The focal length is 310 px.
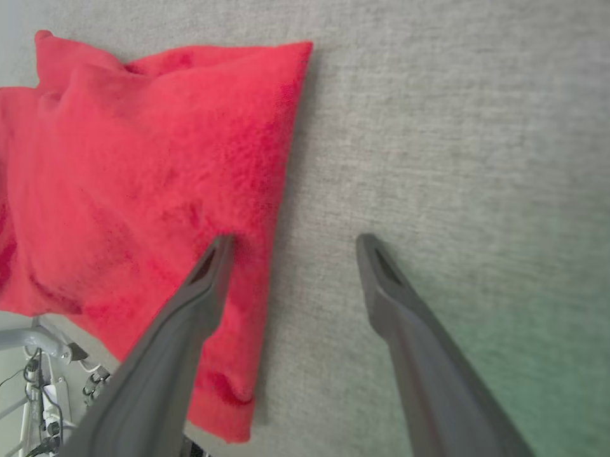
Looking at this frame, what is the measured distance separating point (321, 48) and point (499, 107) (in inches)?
2.34

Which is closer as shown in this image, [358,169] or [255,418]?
[358,169]

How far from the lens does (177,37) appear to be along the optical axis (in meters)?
0.142

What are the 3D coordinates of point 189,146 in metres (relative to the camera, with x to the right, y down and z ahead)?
(-0.040, -0.028, 0.104)

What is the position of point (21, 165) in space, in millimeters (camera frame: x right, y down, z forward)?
(-149, -33, 152)

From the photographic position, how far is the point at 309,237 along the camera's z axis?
0.109 m

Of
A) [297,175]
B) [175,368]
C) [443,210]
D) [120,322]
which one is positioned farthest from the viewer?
[120,322]

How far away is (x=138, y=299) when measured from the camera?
0.135 m

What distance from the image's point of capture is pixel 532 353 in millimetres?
80

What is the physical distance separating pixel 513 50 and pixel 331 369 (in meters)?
0.109

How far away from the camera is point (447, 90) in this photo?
8.7cm

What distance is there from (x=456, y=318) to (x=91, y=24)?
0.258 m

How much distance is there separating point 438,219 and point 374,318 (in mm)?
33

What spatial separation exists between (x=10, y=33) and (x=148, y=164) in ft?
1.102

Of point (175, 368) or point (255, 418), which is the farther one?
point (255, 418)

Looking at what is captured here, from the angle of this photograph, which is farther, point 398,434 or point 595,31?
point 398,434

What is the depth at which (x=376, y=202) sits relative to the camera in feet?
0.320

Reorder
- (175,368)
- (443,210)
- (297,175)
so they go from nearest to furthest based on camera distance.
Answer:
(175,368) → (443,210) → (297,175)

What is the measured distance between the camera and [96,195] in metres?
0.119

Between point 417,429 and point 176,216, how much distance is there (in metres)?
0.096

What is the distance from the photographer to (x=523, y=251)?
8.0 cm

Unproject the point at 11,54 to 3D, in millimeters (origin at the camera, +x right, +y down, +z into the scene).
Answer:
(-278, -165, 267)

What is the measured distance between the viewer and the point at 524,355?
8.1 cm
